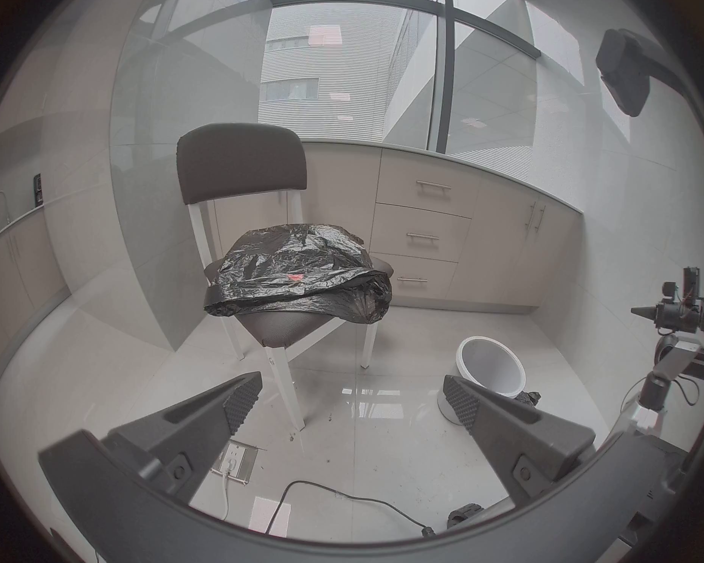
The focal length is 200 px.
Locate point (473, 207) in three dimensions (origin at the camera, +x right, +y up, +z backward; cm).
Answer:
(53.7, 32.9, -75.4)

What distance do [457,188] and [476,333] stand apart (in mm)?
752

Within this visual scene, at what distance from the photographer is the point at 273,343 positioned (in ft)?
0.881

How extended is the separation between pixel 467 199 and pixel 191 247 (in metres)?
1.268

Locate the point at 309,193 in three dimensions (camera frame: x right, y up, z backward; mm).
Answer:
(-173, 364, -757)

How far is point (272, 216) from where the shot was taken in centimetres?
79.9

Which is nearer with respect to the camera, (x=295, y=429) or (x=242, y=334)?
(x=295, y=429)

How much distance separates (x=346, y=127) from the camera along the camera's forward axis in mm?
1023

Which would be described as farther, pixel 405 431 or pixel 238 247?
pixel 405 431

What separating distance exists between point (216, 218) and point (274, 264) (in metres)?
0.714

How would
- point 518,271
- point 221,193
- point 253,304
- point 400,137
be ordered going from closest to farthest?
1. point 253,304
2. point 221,193
3. point 518,271
4. point 400,137

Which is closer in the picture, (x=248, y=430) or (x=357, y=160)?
(x=248, y=430)

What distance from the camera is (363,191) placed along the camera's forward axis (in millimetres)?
748

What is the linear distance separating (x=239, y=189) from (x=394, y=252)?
667 mm

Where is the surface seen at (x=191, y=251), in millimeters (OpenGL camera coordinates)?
(-758, 144, -757)

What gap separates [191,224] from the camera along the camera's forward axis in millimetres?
726

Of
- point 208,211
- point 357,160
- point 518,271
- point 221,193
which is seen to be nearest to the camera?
point 221,193

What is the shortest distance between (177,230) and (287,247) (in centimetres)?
67.1

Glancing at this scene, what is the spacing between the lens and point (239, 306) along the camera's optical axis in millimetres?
297

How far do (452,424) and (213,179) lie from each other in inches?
39.51

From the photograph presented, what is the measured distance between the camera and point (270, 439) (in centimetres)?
45.7

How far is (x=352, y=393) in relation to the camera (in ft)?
2.076

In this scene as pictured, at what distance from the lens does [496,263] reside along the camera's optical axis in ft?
2.903
